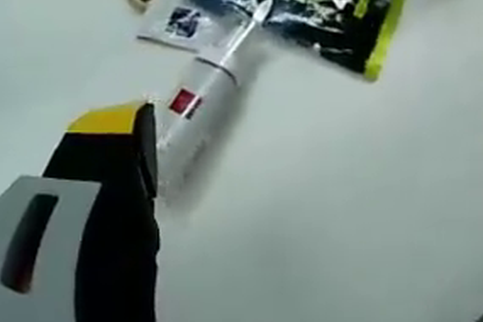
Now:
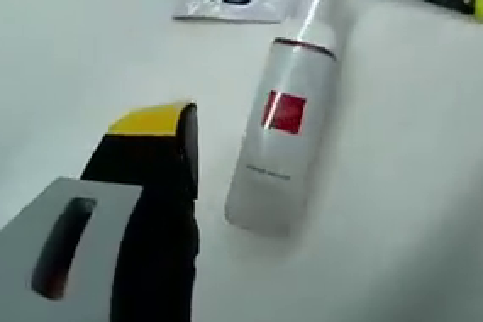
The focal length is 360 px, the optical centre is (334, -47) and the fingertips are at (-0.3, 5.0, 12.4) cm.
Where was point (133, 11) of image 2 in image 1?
[108, 33]
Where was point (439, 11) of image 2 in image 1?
[335, 67]
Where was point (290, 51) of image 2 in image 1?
[202, 66]
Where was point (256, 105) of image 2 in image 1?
[169, 97]
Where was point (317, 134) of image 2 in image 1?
[209, 129]
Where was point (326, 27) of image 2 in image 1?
[234, 57]
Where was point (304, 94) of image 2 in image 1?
[201, 95]
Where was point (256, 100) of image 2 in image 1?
[170, 94]
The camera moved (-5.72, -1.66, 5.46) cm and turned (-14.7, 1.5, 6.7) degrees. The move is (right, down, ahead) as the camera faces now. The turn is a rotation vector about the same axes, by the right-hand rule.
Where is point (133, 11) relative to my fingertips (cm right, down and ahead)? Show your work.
Same point in image 1: (108, 33)
Lens distortion: too large to triangulate
Depth ≈ 18.0 cm
Right of the camera ≈ -11.5 cm
Down from the camera ≈ 3.3 cm
From the fingertips = (right, down, depth) − fingertips = (-11.5, 3.3, 18.0) − (-0.3, 5.0, 12.4) = (-11.2, -1.7, 5.6) cm
Is that point where the fingertips would close? no
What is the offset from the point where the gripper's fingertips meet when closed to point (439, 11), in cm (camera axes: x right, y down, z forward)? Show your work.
Same point in image 1: (335, 67)
Lens distortion: small
With the camera's turn undone = (335, 67) rotated by (14.7, -1.5, -6.7) degrees = (333, -29)
Shift in x = 333 − 439 = -106 px
Pixels from centre = 333 − 334 = -1 px
Depth = (focal length × move right − pixels from centre × move ahead) / shift = (360 × (-5.72) − (-1) × 5.46) / (-106) = (-2059.2 − (-5.46)) / (-106) = -2053.74 / (-106) = 19.4 cm
Right of the camera ≈ 5.9 cm
Down from the camera ≈ 3.2 cm
From the fingertips = (right, down, depth) − fingertips = (5.9, 3.2, 19.4) − (-0.3, 5.0, 12.4) = (6.2, -1.8, 7.0) cm
Is that point where the fingertips would close? no
